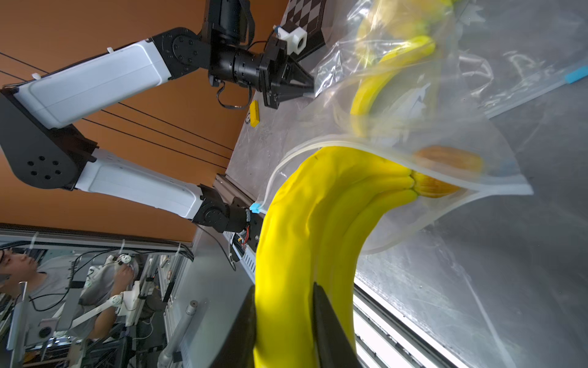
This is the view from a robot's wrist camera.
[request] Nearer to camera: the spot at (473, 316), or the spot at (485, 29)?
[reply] the spot at (473, 316)
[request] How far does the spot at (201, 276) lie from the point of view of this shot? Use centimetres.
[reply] It's roughly 69.5 cm from the lens.
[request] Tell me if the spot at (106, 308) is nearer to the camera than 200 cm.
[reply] yes
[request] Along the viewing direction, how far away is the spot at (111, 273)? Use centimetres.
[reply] I'd estimate 124.2 cm.
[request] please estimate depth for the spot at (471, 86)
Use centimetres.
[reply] The camera is 26.0 cm from the spot at (471, 86).
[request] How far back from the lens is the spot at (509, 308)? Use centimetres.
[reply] Its depth is about 19.4 cm.
